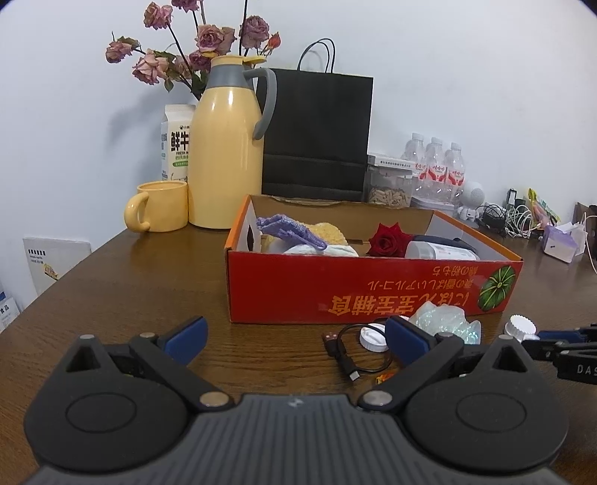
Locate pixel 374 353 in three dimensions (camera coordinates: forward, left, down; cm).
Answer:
(21.4, -6.4, 8.6)

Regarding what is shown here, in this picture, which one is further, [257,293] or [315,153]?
[315,153]

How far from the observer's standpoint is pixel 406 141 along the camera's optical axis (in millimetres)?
673

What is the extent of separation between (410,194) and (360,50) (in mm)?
402

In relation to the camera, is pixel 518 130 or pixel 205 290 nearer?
pixel 205 290

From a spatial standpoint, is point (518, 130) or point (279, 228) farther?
point (518, 130)

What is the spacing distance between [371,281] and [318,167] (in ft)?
1.348

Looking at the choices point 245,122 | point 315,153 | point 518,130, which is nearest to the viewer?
point 245,122

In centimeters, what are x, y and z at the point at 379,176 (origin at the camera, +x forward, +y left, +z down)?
(57.8, -18.0, -16.0)

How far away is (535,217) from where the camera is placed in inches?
26.37

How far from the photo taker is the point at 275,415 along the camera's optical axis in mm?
54

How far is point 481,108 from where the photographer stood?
627mm

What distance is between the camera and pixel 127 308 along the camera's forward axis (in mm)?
238

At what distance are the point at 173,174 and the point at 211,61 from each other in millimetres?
235

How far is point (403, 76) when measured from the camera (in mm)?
603

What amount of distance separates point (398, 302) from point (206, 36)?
1.737 ft

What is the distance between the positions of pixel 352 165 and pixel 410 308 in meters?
0.411

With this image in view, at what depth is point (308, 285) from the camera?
0.739 ft

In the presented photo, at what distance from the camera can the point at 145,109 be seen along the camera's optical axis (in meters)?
0.609

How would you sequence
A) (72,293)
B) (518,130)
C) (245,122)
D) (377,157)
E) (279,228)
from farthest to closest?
(518,130), (377,157), (245,122), (72,293), (279,228)

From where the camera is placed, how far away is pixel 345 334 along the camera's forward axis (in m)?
0.236

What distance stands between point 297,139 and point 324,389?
514 millimetres

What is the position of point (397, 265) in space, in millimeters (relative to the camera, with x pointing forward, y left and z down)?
(225, -85, 14)
